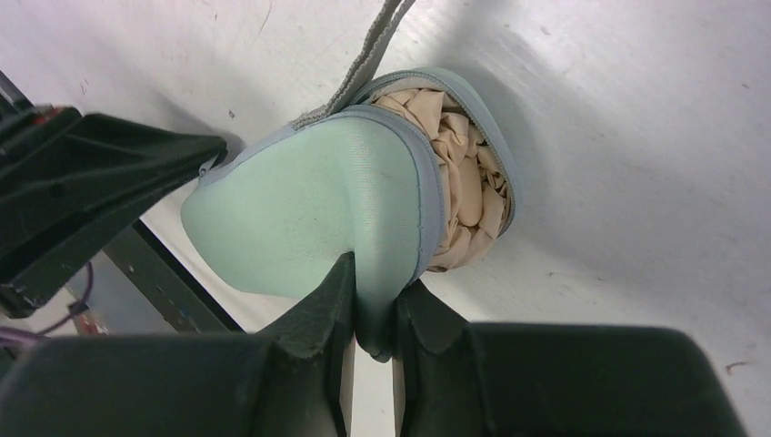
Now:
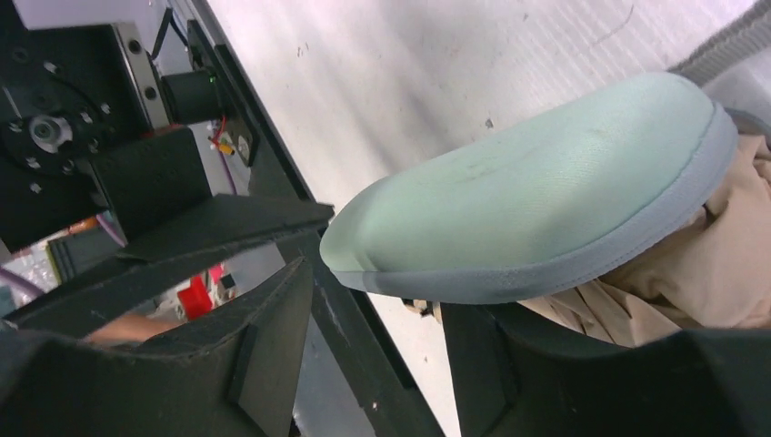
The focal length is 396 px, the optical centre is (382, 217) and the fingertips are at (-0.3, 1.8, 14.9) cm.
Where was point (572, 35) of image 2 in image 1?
[247, 25]
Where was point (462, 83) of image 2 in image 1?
[201, 81]
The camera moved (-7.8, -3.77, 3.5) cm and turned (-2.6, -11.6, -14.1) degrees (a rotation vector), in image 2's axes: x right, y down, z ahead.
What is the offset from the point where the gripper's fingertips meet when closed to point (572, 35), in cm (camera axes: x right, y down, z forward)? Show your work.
In image 1: (247, 25)
Lens distortion: small
Corrected for the turn = (247, 25) rotated by (2.6, 11.6, 14.1) degrees = (380, -8)
Parallax in x = 380 - 572 = -192 px
Pixels from centre = 380 - 382 = -2 px
Depth = (focal length * move right - pixels from centre * move ahead) / parallax = (396 * (-7.8) - (-2) * 3.5) / (-192) = (-3088.8 - (-7)) / (-192) = -3081.8 / (-192) = 16.1 cm
Right of the camera = (x - centre x) * depth / focal length = (572 - 382) * 16.1 / 396 = 7.7 cm
Down from the camera = (y - centre y) * depth / focal length = (35 - 217) * 16.1 / 396 = -7.4 cm
From the fingertips = (right, down, depth) - fingertips = (7.7, -7.4, 16.1) - (-0.3, 1.8, 14.9) = (8.0, -9.2, 1.2) cm
If I closed now, would that point be between the fingertips? no
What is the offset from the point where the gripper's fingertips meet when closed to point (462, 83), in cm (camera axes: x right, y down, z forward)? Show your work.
In image 1: (201, 81)
Lens distortion: small
Corrected for the turn = (201, 81) rotated by (2.6, 11.6, 14.1) degrees = (326, 40)
Parallax in x = 326 - 462 = -136 px
Pixels from centre = 326 - 382 = -56 px
Depth = (focal length * move right - pixels from centre * move ahead) / parallax = (396 * (-7.8) - (-56) * 3.5) / (-136) = (-3088.8 - (-196)) / (-136) = -2892.8 / (-136) = 21.3 cm
Right of the camera = (x - centre x) * depth / focal length = (462 - 382) * 21.3 / 396 = 4.3 cm
Down from the camera = (y - centre y) * depth / focal length = (83 - 217) * 21.3 / 396 = -7.2 cm
From the fingertips = (right, down, depth) - fingertips = (4.3, -7.2, 21.3) - (-0.3, 1.8, 14.9) = (4.6, -9.0, 6.4) cm
If I closed now, would that point be between the fingertips? no
